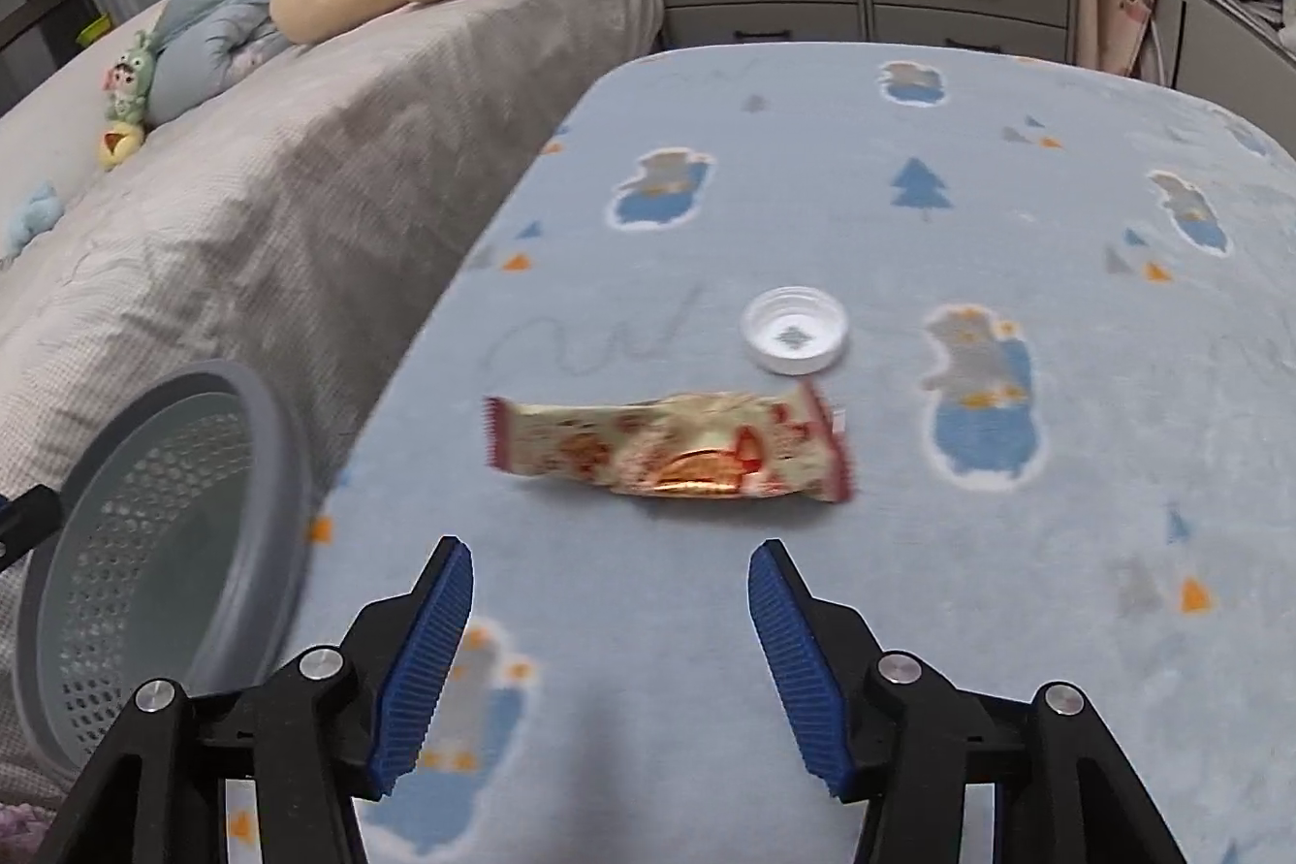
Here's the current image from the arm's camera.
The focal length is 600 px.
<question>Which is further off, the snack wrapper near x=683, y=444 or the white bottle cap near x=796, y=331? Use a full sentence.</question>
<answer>Between the snack wrapper near x=683, y=444 and the white bottle cap near x=796, y=331, the one lying at greater depth is the white bottle cap.</answer>
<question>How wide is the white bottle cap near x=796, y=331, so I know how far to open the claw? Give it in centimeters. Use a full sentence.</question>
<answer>Side to side, the width of the white bottle cap near x=796, y=331 is about 4.2 centimeters.</answer>
